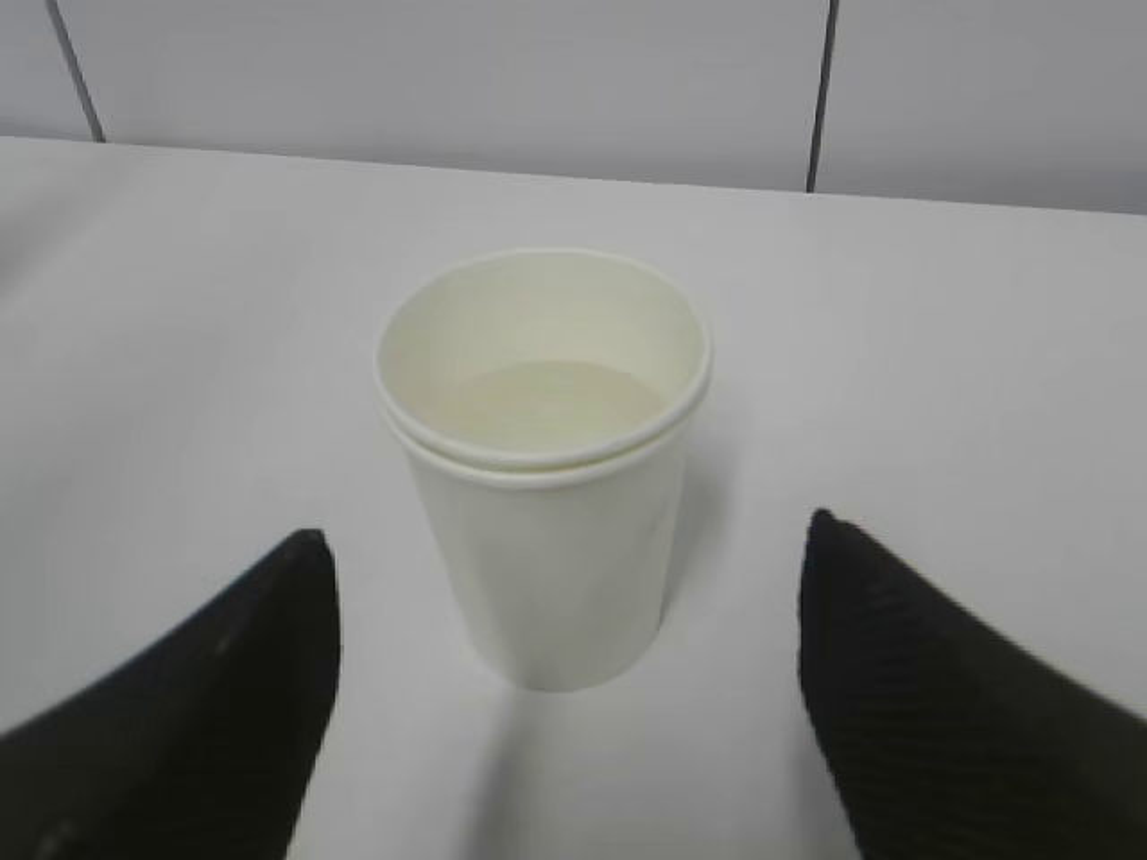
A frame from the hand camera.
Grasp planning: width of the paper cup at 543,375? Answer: 6 cm
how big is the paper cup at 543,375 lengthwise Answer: 10 cm
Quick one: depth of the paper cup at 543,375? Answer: 22 cm
